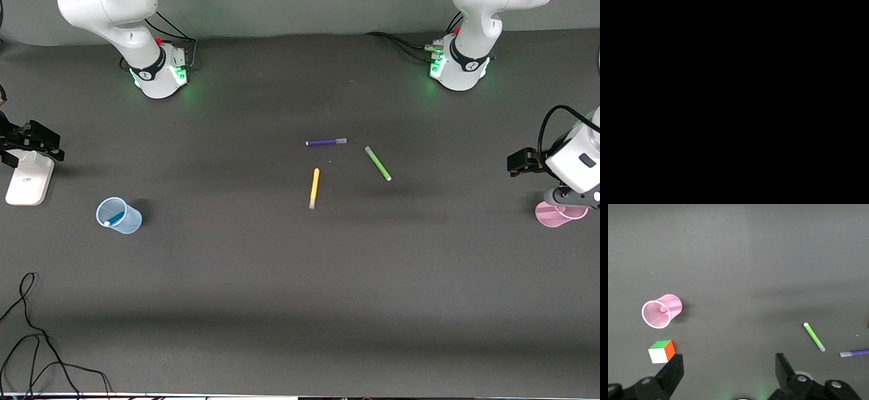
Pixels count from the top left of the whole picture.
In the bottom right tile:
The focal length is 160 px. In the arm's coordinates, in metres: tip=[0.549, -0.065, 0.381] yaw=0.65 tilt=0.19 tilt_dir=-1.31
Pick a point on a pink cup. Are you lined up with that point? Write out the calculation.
Pink cup: at (669, 308)
Where the gripper would land: (745, 292)
Gap right in the picture ≈ -0.227 m
Gap up in the picture ≈ -0.033 m
Picture right, in the arm's axes = (cos(yaw), sin(yaw)) = (cos(0.65), sin(0.65)) = (0.796, 0.605)
Picture up, in the arm's axes = (-sin(yaw), cos(yaw)) = (-0.605, 0.796)
Move = gap right · picture right + gap up · picture up = -0.227 · (0.796, 0.605) + (-0.033) · (-0.605, 0.796) = (-0.161, -0.164) m
Target = tip + move = (0.549, -0.065) + (-0.161, -0.164) = (0.388, -0.229) m
Distance to move = √((-0.161)² + (-0.164)²) = 0.230 m
Lined up (within 0.02 m)? 0.230 ≥ 0.02, so no
